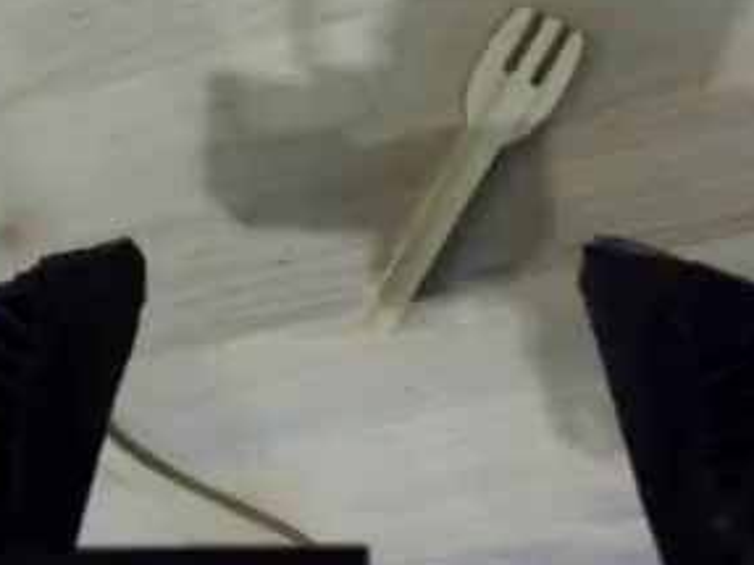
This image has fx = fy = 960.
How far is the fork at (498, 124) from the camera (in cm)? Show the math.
Physical span ≈ 10.7 cm
Edges: (398, 325), (552, 17)
Apparent span = √((552 − 398)² + (325 − 17)²) = 344 px
Distance = focal length × physical span ÷ apparent span = 960 × 10.7 ÷ 344 = 29.9 cm
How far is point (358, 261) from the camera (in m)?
0.306
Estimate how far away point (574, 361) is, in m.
0.304
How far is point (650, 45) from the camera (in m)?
0.275
